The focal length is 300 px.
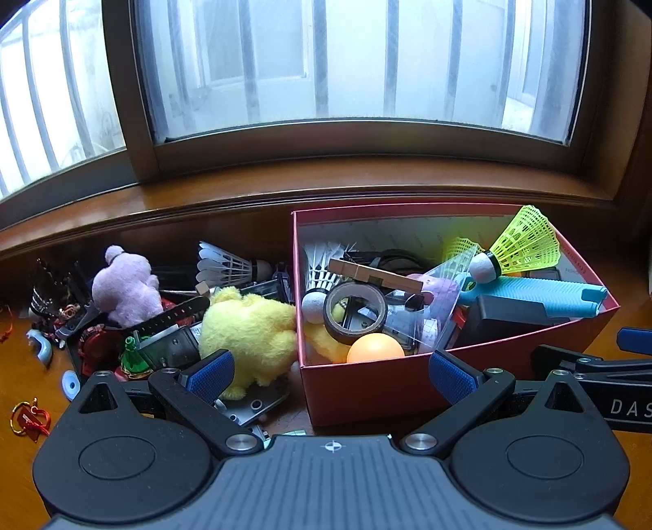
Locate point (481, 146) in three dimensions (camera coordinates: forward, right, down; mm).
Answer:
(377, 215, -193)

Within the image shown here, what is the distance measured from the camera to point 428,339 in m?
0.224

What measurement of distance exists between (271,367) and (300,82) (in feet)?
1.448

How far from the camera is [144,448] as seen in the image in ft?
0.163

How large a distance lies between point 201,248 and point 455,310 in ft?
0.885

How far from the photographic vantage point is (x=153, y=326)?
239 millimetres

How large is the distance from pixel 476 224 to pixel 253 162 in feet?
0.927

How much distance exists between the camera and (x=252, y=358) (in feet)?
0.703

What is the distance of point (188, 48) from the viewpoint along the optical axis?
0.346 metres

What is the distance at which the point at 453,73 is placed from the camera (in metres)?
0.423

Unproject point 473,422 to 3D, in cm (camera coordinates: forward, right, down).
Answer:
(6.6, 3.6, 3.6)

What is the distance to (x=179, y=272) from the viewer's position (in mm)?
296

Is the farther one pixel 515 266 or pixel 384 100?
pixel 384 100

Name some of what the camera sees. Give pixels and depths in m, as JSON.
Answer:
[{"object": "pink plush", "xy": [124, 285], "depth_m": 0.256}, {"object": "yellow plush", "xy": [249, 330], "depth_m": 0.217}]

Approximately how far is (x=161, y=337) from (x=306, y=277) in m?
0.136

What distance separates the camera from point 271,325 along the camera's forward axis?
8.56 inches

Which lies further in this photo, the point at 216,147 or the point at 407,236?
the point at 216,147

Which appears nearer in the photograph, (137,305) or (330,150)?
(137,305)
